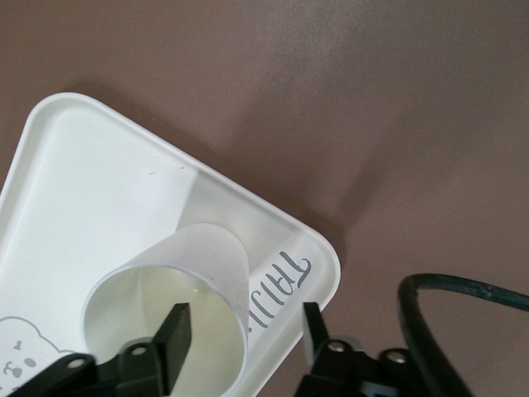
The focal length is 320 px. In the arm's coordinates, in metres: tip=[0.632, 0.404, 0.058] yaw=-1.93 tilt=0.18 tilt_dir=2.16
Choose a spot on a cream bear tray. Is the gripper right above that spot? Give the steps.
Cream bear tray: pixel (96, 189)
Where the gripper would land: (245, 316)
Gap right in the image ≈ -0.107 m
Gap up in the image ≈ 0.053 m
Image right, in the arm's axes = (cos(yaw), sin(yaw)) = (cos(-1.93), sin(-1.93)) = (-0.352, -0.936)
Image up, in the arm's axes = (-sin(yaw), cos(yaw)) = (0.936, -0.352)
Move = gap right × image right + gap up × image up = -0.107 × (-0.352, -0.936) + 0.053 × (0.936, -0.352) = (0.087, 0.081) m
Goal = tip + move = (0.632, 0.404) + (0.087, 0.081) = (0.719, 0.485) m
Distance to move = √(0.087² + 0.081²) = 0.119 m
Lined up (within 0.02 m)? 0.119 ≥ 0.02, so no
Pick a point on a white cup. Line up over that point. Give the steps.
White cup: pixel (197, 266)
Where the gripper would land: (245, 316)
Gap right in the image ≈ -0.020 m
Gap up in the image ≈ 0.032 m
Image right, in the arm's axes = (cos(yaw), sin(yaw)) = (cos(-1.93), sin(-1.93)) = (-0.352, -0.936)
Image up, in the arm's axes = (-sin(yaw), cos(yaw)) = (0.936, -0.352)
Move = gap right × image right + gap up × image up = -0.020 × (-0.352, -0.936) + 0.032 × (0.936, -0.352) = (0.037, 0.007) m
Goal = tip + move = (0.632, 0.404) + (0.037, 0.007) = (0.669, 0.411) m
Distance to move = √(0.037² + 0.007²) = 0.038 m
Lined up already (within 0.02 m)? 0.038 ≥ 0.02, so no
